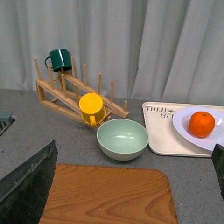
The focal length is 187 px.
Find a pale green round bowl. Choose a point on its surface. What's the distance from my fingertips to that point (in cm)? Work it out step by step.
Where the fingertips would meet: at (134, 148), depth ~ 10.2 cm
Pale green round bowl: at (122, 138), depth ~ 54.3 cm
Ahead = object depth - fingertip depth = 54.3 - 10.2 = 44.1 cm
Right of the fingertips ~ 0.7 cm
Down from the fingertips ~ 5.0 cm
Straight-line distance = sqrt(ahead**2 + right**2 + down**2) = sqrt(44.1**2 + 0.7**2 + 5.0**2) = 44.4 cm
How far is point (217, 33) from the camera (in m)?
0.615
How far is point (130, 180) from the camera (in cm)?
42.7
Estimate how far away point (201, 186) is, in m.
0.431
